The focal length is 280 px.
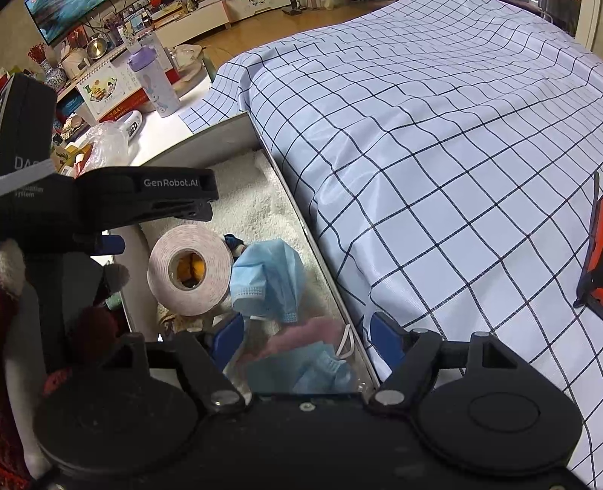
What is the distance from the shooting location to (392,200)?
0.219m

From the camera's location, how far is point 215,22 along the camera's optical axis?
1.691 metres

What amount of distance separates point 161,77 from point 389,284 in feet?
2.040

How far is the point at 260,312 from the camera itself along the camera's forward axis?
24.3 cm

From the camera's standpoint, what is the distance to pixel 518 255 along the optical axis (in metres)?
0.171

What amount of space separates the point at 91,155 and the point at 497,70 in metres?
0.752

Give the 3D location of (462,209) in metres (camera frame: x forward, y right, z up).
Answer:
(0.201, 0.122, 0.031)

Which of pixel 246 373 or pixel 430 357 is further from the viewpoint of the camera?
pixel 246 373

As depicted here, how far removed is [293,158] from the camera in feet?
0.990

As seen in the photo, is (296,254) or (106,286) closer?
(106,286)

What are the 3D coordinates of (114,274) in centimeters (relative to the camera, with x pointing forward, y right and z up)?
(14.8, -12.4, -1.7)

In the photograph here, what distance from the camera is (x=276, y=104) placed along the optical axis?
0.343m

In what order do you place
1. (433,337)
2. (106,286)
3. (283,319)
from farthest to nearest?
1. (283,319)
2. (106,286)
3. (433,337)

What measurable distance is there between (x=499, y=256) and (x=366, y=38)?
1.615 ft

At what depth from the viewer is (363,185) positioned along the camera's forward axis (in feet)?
0.774

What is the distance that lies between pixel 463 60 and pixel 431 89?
0.173m

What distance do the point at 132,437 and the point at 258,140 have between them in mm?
317

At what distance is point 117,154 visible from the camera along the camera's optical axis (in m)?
0.458

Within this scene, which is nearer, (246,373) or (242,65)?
(246,373)

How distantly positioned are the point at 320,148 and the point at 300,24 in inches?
75.52

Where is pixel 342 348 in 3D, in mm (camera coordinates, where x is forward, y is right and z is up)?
(229, 28, -86)

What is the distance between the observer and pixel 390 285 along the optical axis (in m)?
0.196

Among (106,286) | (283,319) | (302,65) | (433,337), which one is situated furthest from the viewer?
(302,65)
